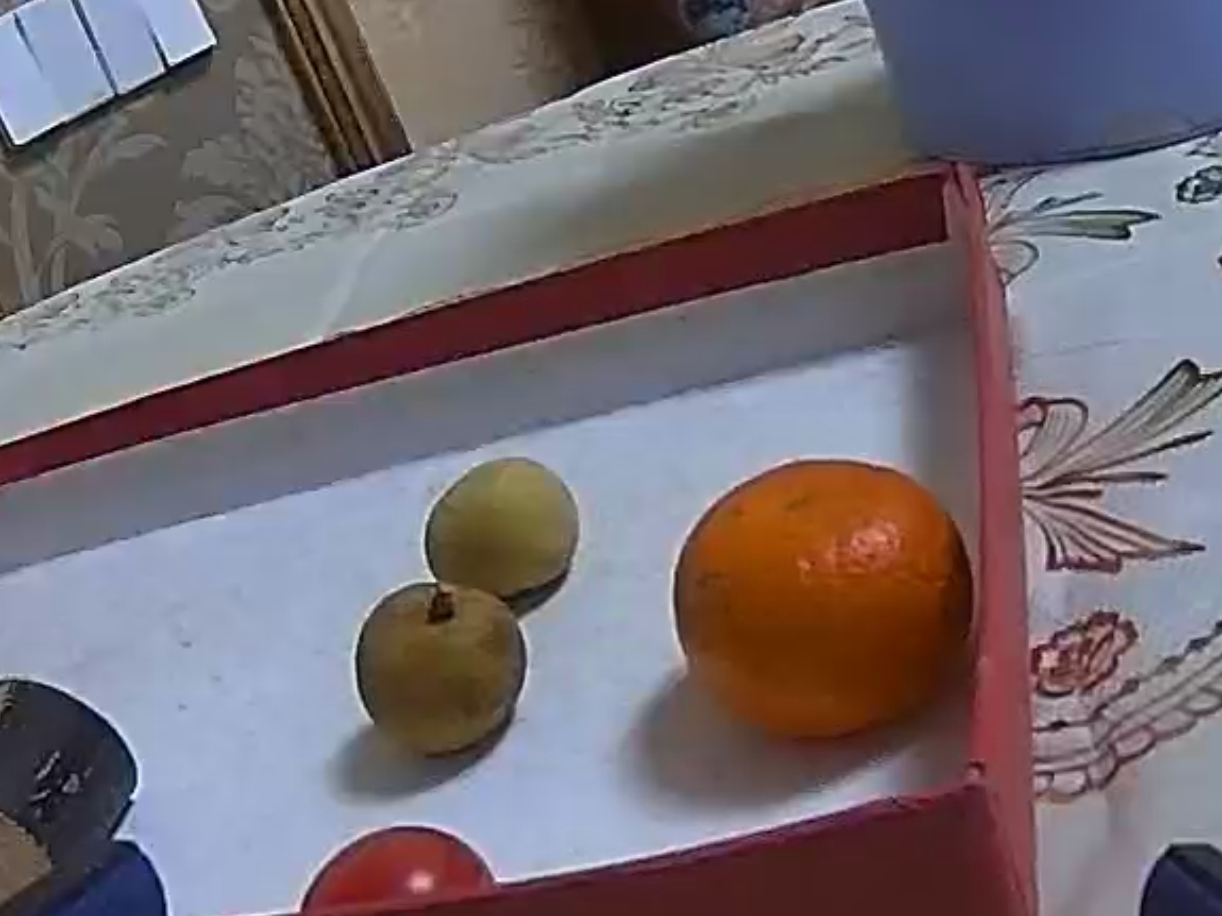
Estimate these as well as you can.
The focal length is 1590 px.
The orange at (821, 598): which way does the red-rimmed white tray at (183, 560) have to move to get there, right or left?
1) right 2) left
1) right
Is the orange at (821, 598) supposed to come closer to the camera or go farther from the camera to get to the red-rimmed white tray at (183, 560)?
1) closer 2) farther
2) farther
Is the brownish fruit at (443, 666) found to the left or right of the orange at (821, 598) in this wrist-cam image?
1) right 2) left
2) left
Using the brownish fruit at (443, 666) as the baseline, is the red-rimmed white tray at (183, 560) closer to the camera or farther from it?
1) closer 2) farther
2) farther
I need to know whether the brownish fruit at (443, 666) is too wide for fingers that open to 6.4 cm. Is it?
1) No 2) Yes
1) No
